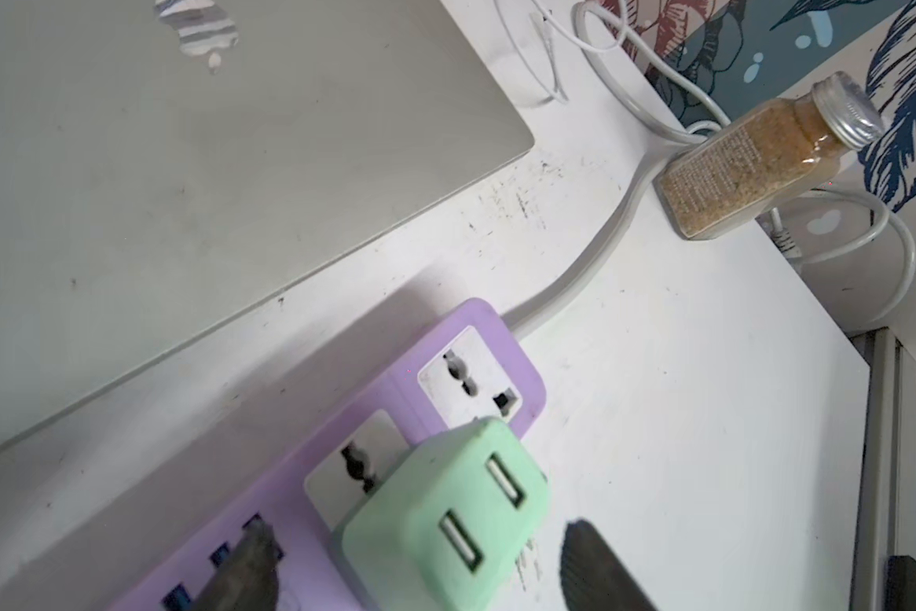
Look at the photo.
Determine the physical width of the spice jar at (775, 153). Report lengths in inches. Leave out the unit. 2.1
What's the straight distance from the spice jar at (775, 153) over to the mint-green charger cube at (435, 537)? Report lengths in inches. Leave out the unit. 12.0
